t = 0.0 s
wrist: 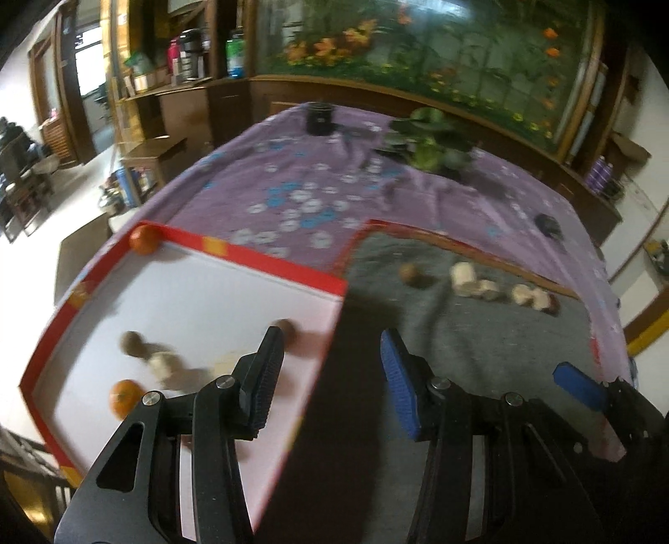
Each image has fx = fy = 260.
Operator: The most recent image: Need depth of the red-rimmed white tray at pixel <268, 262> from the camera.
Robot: Approximately 22.5 cm.
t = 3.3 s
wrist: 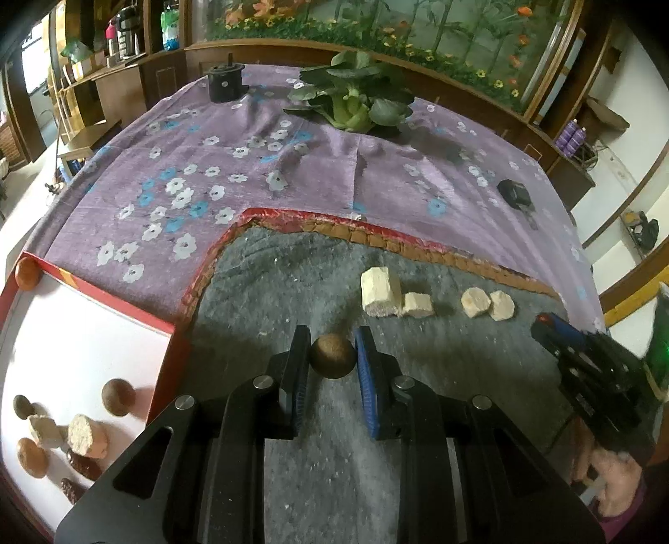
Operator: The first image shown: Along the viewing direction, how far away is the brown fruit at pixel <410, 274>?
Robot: Approximately 24.0 cm.
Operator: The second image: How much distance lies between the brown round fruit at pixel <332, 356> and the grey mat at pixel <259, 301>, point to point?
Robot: Approximately 8.5 cm.
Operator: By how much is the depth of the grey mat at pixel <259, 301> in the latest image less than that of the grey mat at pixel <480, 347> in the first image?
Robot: 3.8 cm.
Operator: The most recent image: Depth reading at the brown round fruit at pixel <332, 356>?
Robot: Approximately 11.0 cm.
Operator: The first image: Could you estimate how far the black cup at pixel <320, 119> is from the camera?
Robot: Approximately 45.2 cm.
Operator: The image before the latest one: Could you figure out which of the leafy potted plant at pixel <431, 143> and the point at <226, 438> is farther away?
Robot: The leafy potted plant at pixel <431, 143>.
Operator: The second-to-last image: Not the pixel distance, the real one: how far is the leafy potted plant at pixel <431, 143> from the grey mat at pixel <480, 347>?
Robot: Approximately 33.5 cm.
